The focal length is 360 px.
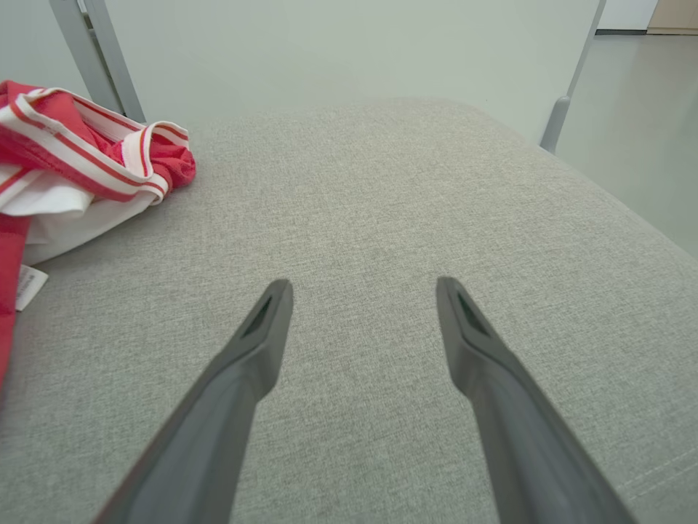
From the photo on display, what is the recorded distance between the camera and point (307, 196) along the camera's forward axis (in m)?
0.284

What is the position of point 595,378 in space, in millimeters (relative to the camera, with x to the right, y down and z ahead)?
(133, 63, 191)

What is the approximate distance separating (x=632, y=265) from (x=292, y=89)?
2.156ft

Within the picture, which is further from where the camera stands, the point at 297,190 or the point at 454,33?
the point at 454,33

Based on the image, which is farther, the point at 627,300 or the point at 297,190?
the point at 297,190

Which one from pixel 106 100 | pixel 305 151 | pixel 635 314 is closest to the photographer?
pixel 635 314

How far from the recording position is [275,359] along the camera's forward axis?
0.089 m

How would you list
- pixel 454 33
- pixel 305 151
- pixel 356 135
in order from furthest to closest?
pixel 454 33 → pixel 356 135 → pixel 305 151

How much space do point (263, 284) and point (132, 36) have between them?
0.627m

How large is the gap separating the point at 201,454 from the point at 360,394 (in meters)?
0.128

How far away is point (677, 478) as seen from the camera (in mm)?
168

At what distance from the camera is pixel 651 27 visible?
307.9 cm

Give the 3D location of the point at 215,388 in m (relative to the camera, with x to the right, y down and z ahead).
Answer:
(-0.027, 0.025, 0.072)

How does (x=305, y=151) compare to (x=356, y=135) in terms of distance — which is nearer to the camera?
(x=305, y=151)

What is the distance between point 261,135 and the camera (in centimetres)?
37.0

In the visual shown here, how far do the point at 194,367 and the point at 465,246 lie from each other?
0.186 metres

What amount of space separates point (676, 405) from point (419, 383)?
139mm

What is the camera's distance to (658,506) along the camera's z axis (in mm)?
162

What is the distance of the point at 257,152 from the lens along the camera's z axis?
338 mm

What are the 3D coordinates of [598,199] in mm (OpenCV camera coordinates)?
(220, -55, 313)

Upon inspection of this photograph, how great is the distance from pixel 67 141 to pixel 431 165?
26.9 centimetres

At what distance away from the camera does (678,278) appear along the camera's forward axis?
0.805ft

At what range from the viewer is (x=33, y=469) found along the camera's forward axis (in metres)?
0.151
